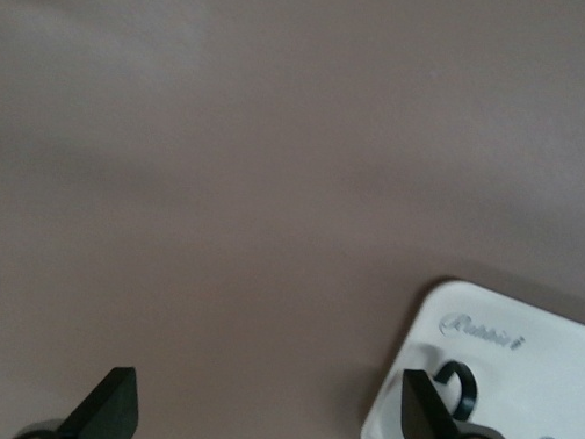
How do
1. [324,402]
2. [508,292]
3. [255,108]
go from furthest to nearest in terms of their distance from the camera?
[324,402] → [508,292] → [255,108]

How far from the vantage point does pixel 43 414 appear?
493mm

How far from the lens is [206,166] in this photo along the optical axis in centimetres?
42.5

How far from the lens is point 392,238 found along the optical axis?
434mm

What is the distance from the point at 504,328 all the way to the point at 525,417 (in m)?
0.11

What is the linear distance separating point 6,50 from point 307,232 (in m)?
0.32

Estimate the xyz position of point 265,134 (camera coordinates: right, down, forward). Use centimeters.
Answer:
(-2.5, -7.9, 41.6)

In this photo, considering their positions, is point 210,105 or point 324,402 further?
point 324,402

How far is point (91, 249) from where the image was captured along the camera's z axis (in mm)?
448

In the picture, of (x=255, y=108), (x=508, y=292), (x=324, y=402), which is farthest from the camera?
(x=324, y=402)

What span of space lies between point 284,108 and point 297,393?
29.3 cm

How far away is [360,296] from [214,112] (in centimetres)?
22.7

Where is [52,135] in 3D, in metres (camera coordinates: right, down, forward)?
(-0.225, -0.079, 0.423)

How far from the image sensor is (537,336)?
1.465ft

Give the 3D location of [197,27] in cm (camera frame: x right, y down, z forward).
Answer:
(-8.3, -16.9, 39.7)

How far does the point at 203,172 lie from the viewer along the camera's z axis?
16.79 inches

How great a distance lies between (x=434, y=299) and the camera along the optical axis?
44.2 cm

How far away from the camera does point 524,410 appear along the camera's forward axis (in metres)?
0.47

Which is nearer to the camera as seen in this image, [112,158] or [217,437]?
[112,158]

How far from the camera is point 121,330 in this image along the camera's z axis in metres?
0.47

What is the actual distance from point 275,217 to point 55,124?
0.22 meters

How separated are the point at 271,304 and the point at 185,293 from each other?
0.287 feet

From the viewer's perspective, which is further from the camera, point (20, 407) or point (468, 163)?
point (20, 407)
